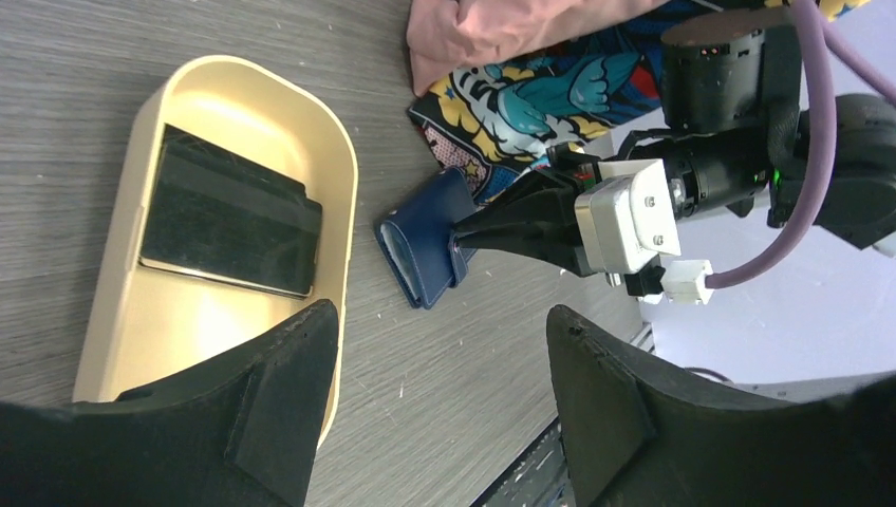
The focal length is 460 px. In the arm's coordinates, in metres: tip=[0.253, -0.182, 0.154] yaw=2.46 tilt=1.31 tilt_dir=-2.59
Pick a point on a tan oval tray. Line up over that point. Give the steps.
Tan oval tray: pixel (169, 317)
Spot straight below the gripper: (230, 336)
Error right in the image ~ -0.031 m
Error up in the image ~ 0.005 m
Image right, in the arm's axes = (cos(yaw), sin(yaw)) = (cos(2.46), sin(2.46)) = (-0.777, 0.630)
Image up, in the arm's axes = (-sin(yaw), cos(yaw)) = (-0.630, -0.777)
Move = error right * image right + error up * image up = -0.031 * (-0.777, 0.630) + 0.005 * (-0.630, -0.777) = (0.021, -0.023) m
Target = tip + move = (0.253, -0.182) + (0.021, -0.023) = (0.274, -0.205) m
Distance to move = sqrt(0.021**2 + (-0.023)**2) = 0.031 m
Lined up to begin with (within 0.02 m)? 0.031 >= 0.02, so no
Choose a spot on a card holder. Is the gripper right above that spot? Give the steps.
Card holder: pixel (415, 237)
Spot straight below the gripper: (230, 336)
Error right in the image ~ 0.110 m
Error up in the image ~ 0.077 m
Image right, in the arm's axes = (cos(yaw), sin(yaw)) = (cos(2.46), sin(2.46)) = (-0.777, 0.630)
Image up, in the arm's axes = (-sin(yaw), cos(yaw)) = (-0.630, -0.777)
Move = error right * image right + error up * image up = 0.110 * (-0.777, 0.630) + 0.077 * (-0.630, -0.777) = (-0.134, 0.009) m
Target = tip + move = (0.253, -0.182) + (-0.134, 0.009) = (0.119, -0.173) m
Distance to move = sqrt((-0.134)**2 + 0.009**2) = 0.134 m
Lined up (within 0.02 m)? 0.134 >= 0.02, so no
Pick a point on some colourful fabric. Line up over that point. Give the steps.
Colourful fabric: pixel (545, 99)
Spot straight below the gripper: (230, 336)
Error right in the image ~ 0.198 m
Error up in the image ~ 0.208 m
Image right, in the arm's axes = (cos(yaw), sin(yaw)) = (cos(2.46), sin(2.46)) = (-0.777, 0.630)
Image up, in the arm's axes = (-sin(yaw), cos(yaw)) = (-0.630, -0.777)
Move = error right * image right + error up * image up = 0.198 * (-0.777, 0.630) + 0.208 * (-0.630, -0.777) = (-0.285, -0.037) m
Target = tip + move = (0.253, -0.182) + (-0.285, -0.037) = (-0.032, -0.219) m
Distance to move = sqrt((-0.285)**2 + (-0.037)**2) = 0.287 m
Lined up to begin with (within 0.02 m)? 0.287 >= 0.02, so no
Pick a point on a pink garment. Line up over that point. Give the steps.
Pink garment: pixel (465, 32)
Spot straight below the gripper: (230, 336)
Error right in the image ~ 0.084 m
Error up in the image ~ 0.198 m
Image right, in the arm's axes = (cos(yaw), sin(yaw)) = (cos(2.46), sin(2.46)) = (-0.777, 0.630)
Image up, in the arm's axes = (-sin(yaw), cos(yaw)) = (-0.630, -0.777)
Move = error right * image right + error up * image up = 0.084 * (-0.777, 0.630) + 0.198 * (-0.630, -0.777) = (-0.190, -0.101) m
Target = tip + move = (0.253, -0.182) + (-0.190, -0.101) = (0.063, -0.283) m
Distance to move = sqrt((-0.190)**2 + (-0.101)**2) = 0.215 m
Lined up to begin with (within 0.02 m)? 0.215 >= 0.02, so no
